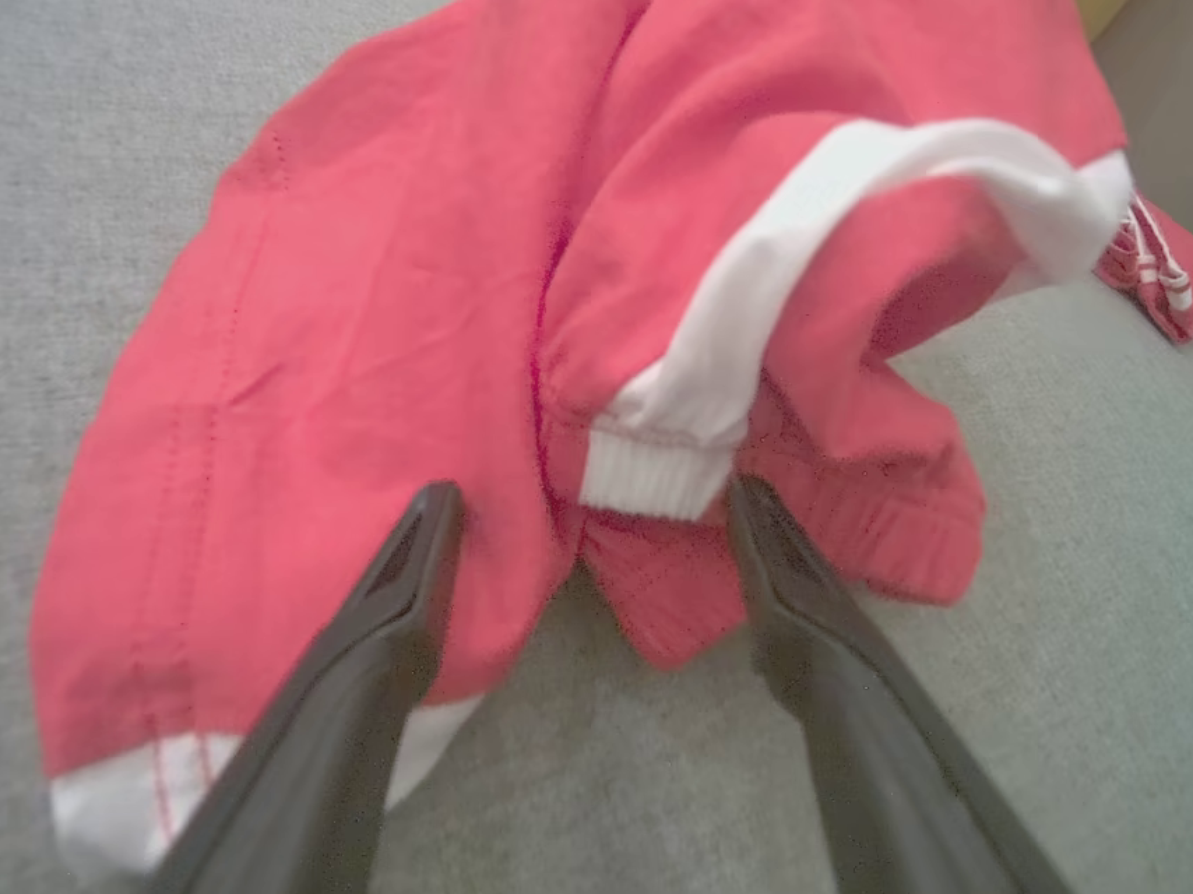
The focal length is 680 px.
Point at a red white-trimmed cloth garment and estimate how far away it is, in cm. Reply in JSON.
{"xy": [563, 268], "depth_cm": 10.4}
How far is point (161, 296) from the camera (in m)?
0.123
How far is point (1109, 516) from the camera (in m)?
0.226
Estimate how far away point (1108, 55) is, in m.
0.705
